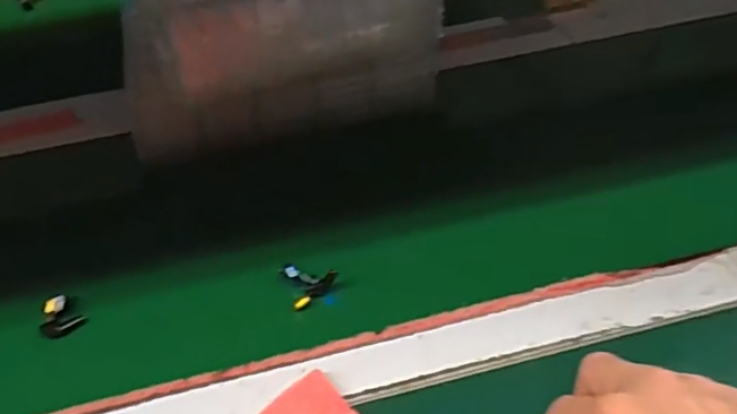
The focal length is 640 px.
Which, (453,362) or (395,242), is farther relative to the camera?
(395,242)

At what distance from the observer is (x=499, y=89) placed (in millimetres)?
1024

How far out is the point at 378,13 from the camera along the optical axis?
571mm

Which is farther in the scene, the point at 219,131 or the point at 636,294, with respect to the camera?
the point at 219,131

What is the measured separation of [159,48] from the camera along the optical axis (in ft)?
1.746

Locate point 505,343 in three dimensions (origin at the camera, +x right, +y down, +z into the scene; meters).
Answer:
(0.093, 0.094, 0.462)

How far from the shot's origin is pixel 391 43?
0.594 m

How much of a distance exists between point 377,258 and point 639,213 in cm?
21.3

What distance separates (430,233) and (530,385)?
15.8 centimetres

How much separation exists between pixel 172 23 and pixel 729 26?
0.763m

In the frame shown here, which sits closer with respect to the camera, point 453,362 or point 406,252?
point 453,362

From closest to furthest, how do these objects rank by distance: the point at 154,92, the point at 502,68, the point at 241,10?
the point at 241,10 → the point at 154,92 → the point at 502,68

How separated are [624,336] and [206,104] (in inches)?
14.77

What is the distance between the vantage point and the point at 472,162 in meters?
1.066

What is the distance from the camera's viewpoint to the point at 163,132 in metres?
0.595

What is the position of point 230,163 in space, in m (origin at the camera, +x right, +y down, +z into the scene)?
(-0.134, -0.043, 0.609)

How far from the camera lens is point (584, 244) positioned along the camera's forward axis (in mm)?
544

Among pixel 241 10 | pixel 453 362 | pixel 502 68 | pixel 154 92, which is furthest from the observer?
pixel 502 68

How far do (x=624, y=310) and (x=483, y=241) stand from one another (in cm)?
12.4

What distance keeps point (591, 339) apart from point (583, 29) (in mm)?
418

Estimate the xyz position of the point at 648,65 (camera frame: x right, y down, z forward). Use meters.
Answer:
(0.404, -0.209, 0.962)

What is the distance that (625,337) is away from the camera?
46.4cm

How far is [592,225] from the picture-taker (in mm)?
548
